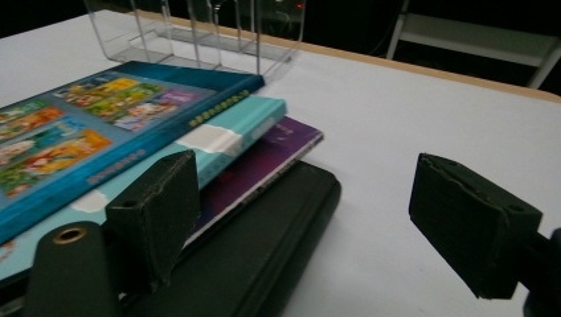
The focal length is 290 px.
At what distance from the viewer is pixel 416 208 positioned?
9.2 cm

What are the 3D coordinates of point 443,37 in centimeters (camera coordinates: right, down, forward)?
(92.4, -68.0, 160.6)

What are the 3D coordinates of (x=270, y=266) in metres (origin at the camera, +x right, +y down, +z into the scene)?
(-0.005, 0.054, 0.143)

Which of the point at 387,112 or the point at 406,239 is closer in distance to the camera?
the point at 406,239

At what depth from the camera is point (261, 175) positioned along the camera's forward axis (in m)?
0.175

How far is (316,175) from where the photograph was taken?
0.621 ft

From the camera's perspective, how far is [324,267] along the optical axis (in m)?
0.182

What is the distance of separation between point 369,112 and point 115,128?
0.809 ft

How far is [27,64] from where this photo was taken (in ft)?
1.242

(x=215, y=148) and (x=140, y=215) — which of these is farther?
(x=215, y=148)

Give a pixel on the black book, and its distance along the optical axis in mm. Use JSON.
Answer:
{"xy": [265, 243], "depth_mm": 151}

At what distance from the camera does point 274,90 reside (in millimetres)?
346

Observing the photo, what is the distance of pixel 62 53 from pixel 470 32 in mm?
1842

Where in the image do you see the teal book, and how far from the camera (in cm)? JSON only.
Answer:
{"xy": [232, 135], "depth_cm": 15.8}

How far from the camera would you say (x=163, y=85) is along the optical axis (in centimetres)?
22.5

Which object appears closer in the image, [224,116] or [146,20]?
[224,116]

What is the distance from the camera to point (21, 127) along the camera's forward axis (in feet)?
0.672

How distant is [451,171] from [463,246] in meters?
0.020

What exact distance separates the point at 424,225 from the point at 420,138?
8.80 inches
